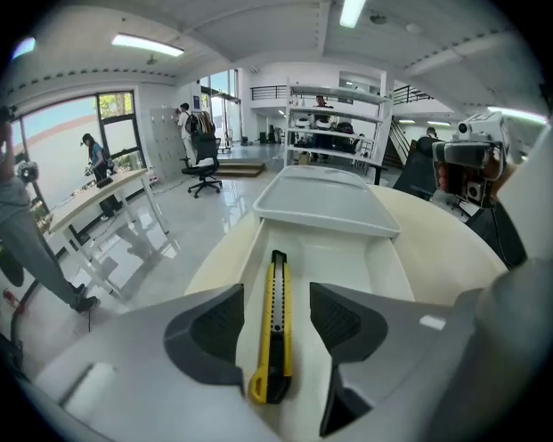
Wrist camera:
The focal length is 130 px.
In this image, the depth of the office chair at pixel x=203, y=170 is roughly 6.4 ft.
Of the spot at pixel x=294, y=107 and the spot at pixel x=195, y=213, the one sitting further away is the spot at pixel x=294, y=107.
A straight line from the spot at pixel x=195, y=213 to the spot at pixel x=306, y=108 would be 8.6 ft long.
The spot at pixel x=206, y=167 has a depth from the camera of 6.5 ft.
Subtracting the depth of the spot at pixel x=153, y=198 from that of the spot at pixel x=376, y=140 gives 3.7 ft.
